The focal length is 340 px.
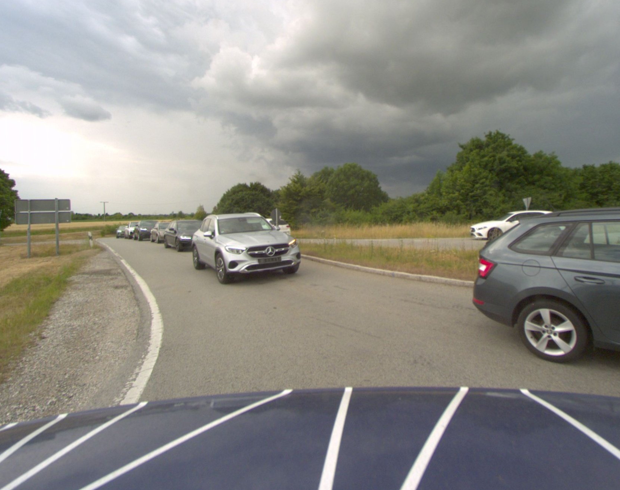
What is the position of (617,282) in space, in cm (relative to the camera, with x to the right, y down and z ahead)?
(266, 33, 268)

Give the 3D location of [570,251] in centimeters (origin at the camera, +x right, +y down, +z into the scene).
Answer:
(246, 6, 296)

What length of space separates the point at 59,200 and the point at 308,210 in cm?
2054

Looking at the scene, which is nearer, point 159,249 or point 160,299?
point 160,299

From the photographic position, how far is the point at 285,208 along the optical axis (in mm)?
36792

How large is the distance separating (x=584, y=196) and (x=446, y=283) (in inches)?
1350

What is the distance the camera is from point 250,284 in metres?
8.74

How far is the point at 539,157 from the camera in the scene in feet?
103

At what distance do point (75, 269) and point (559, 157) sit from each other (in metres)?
38.3

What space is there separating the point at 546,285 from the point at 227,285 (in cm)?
642

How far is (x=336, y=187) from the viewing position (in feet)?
131

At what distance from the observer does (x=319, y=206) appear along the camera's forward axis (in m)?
37.4

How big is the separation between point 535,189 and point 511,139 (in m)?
5.96

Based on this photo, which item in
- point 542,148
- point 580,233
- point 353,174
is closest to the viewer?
point 580,233

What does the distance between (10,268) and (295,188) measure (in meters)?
23.5

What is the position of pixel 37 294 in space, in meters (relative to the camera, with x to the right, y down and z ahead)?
(-6.47, 1.13, 9.26)

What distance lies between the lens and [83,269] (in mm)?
13441

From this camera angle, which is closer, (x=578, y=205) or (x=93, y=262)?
(x=93, y=262)

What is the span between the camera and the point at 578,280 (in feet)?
9.27

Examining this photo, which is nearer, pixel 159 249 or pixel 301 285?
pixel 301 285

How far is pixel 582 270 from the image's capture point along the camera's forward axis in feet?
10.8

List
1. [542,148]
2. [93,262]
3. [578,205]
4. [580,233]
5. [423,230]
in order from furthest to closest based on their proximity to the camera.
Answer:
1. [542,148]
2. [578,205]
3. [423,230]
4. [93,262]
5. [580,233]

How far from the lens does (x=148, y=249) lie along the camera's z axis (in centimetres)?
2038
